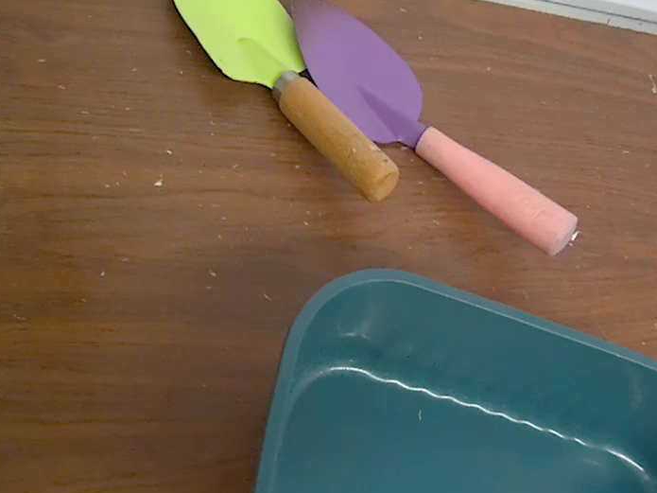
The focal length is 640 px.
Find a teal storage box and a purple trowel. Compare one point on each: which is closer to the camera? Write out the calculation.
Teal storage box: pixel (508, 479), depth ≈ 31.7 cm
Purple trowel: pixel (363, 72), depth ≈ 39.8 cm
Compare the depths: 31.7 < 39.8
Closer to the camera: teal storage box
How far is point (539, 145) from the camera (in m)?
0.45
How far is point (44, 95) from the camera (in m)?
0.32
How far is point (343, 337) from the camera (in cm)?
29.9
